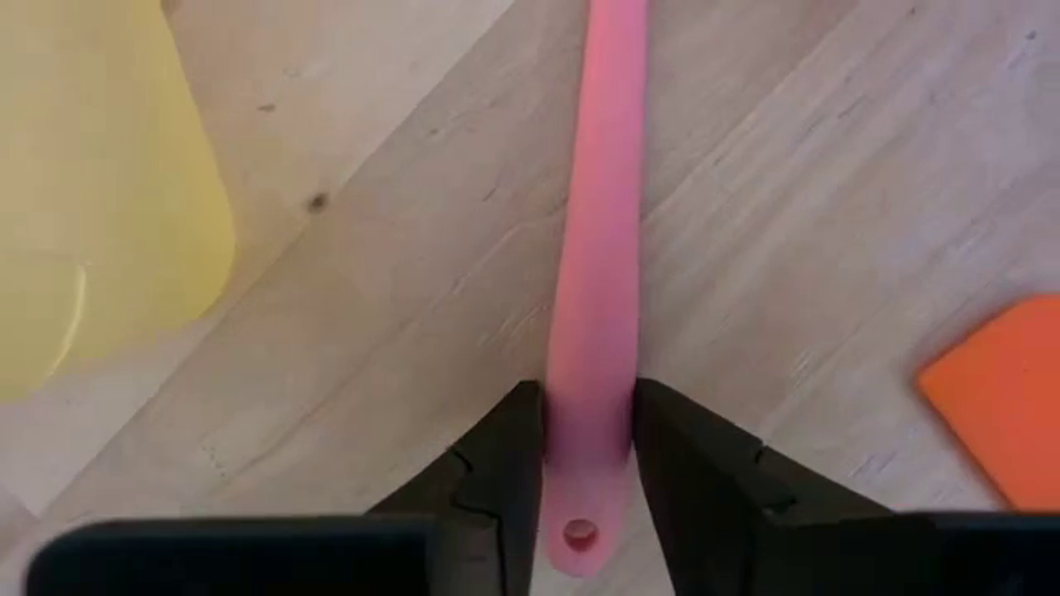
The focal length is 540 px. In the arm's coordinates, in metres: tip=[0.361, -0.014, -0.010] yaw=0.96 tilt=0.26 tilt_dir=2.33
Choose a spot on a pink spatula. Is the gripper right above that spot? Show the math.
Pink spatula: pixel (598, 298)
Where the gripper would land: (584, 396)
Error right in the image ≈ 0.003 m
Error up in the image ≈ 0.020 m
Image right, in the arm's axes = (cos(yaw), sin(yaw)) = (cos(0.96), sin(0.96)) = (0.574, 0.819)
Image up, in the arm's axes = (-sin(yaw), cos(yaw)) = (-0.819, 0.574)
Move = error right · image right + error up · image up = 0.003 · (0.574, 0.819) + 0.020 · (-0.819, 0.574) = (-0.015, 0.014) m
Target = tip + move = (0.361, -0.014) + (-0.015, 0.014) = (0.346, 0.000) m
Distance to move = √((-0.015)² + 0.014²) = 0.021 m
Lined up (within 0.02 m)? 0.021 ≥ 0.02, so no
